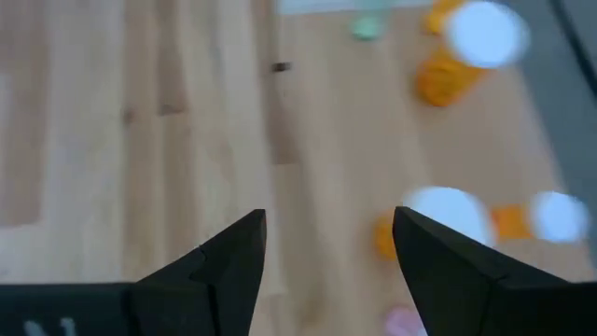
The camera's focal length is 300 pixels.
<question>Measure the sideways offset of the white round cap @ 558,213 from the jaws.</question>
<answer>right by 129 mm</answer>
<question>How far should the end effector advance along its axis to be level with the white round cap @ 558,213?</question>
<answer>roughly 50 mm</answer>
